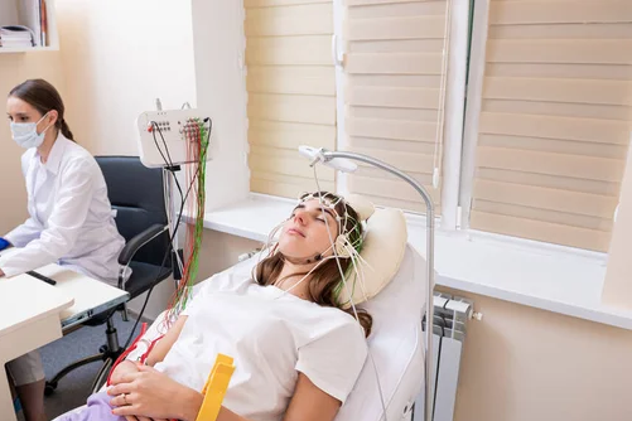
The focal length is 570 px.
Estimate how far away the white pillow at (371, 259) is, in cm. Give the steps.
Opposite edges: (396, 209), (359, 304)
True size ~ 27.7 cm
Size in the image = sqrt((396 - 359)**2 + (304 - 209)**2) = 102 px
Depth = focal length * true size / size in the image = 570 * 27.7 / 102 = 154.8 cm
